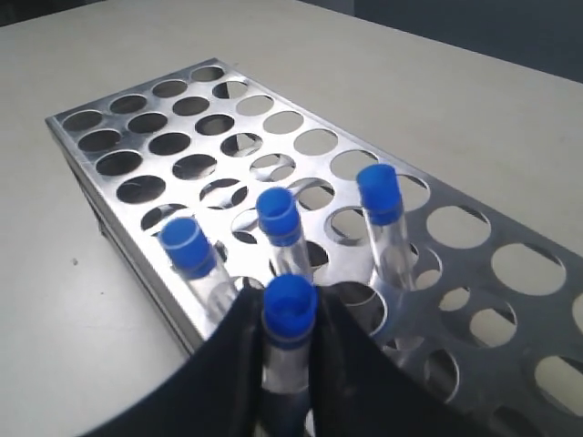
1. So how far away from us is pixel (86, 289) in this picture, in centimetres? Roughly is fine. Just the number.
27
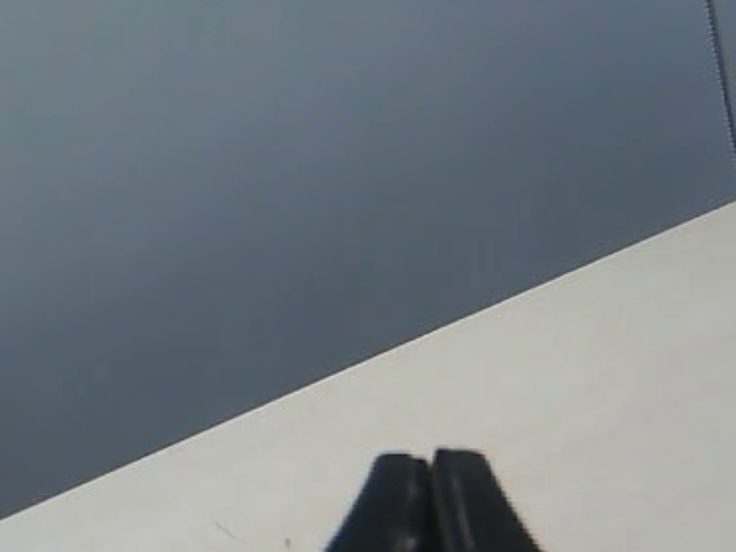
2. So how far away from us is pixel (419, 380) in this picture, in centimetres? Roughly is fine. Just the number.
64
